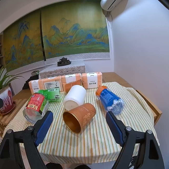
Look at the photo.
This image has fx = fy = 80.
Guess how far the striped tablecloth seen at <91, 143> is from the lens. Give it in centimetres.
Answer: 17.1 centimetres
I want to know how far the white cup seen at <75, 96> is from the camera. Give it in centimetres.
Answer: 27.3 centimetres
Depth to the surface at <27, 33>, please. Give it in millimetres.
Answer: 1335 millimetres
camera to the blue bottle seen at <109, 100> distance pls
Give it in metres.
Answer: 0.249 metres
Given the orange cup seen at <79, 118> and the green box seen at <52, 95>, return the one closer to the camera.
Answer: the orange cup
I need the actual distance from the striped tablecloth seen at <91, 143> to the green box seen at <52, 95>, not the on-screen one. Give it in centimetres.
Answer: 26.0 centimetres
